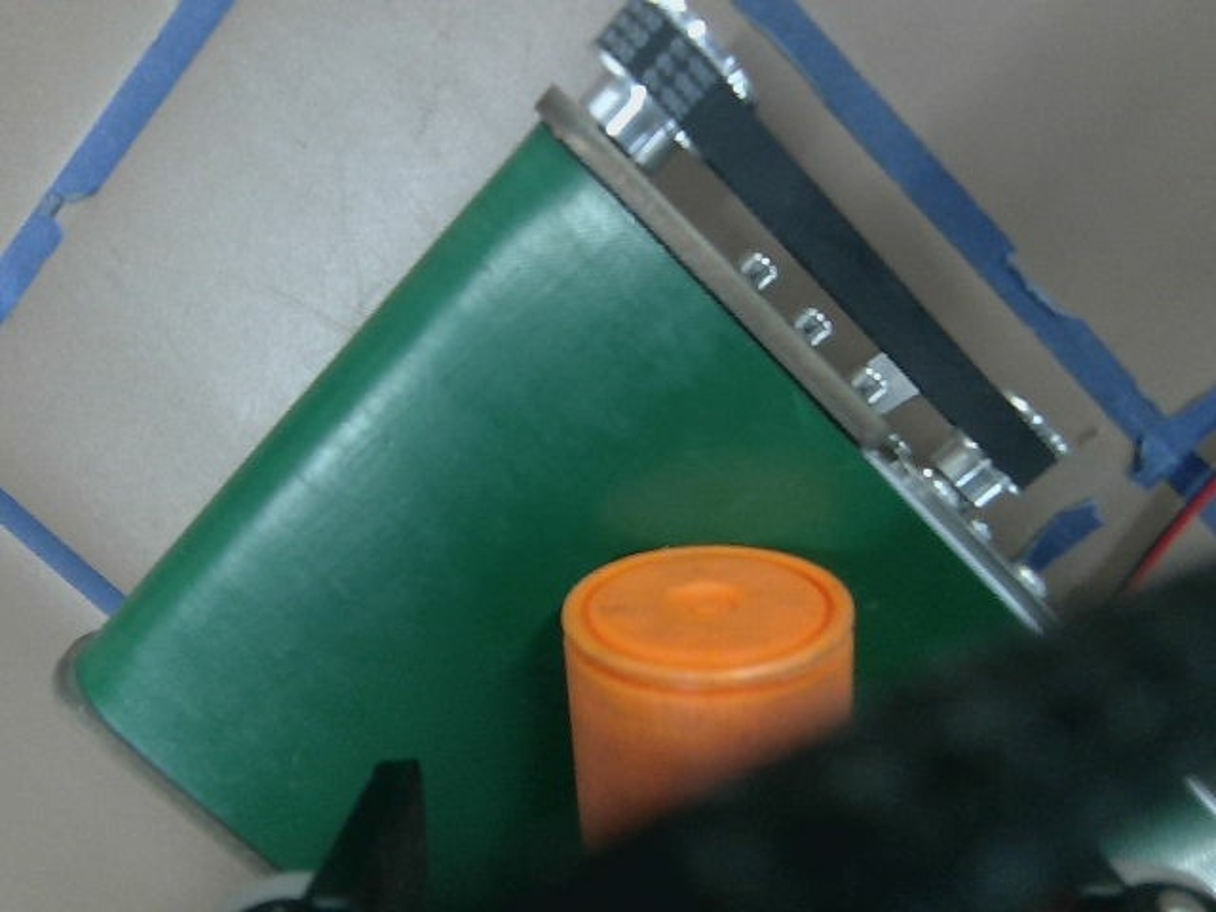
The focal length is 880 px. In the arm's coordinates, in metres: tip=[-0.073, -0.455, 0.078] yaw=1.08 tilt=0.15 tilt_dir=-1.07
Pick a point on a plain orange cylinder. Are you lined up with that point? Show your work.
Plain orange cylinder: pixel (707, 650)
Spot straight below the gripper: (681, 775)
Error right in the picture ≈ 0.004 m
Error up in the picture ≈ 0.034 m
Picture right, in the arm's axes = (cos(yaw), sin(yaw)) = (cos(1.08), sin(1.08)) = (0.471, 0.882)
Picture up, in the arm's axes = (-sin(yaw), cos(yaw)) = (-0.882, 0.471)
Move = error right · picture right + error up · picture up = 0.004 · (0.471, 0.882) + 0.034 · (-0.882, 0.471) = (-0.028, 0.020) m
Goal = tip + move = (-0.073, -0.455) + (-0.028, 0.020) = (-0.101, -0.435) m
Length of the move = √((-0.028)² + 0.020²) = 0.034 m
Lined up (within 0.02 m)? 0.034 ≥ 0.02, so no
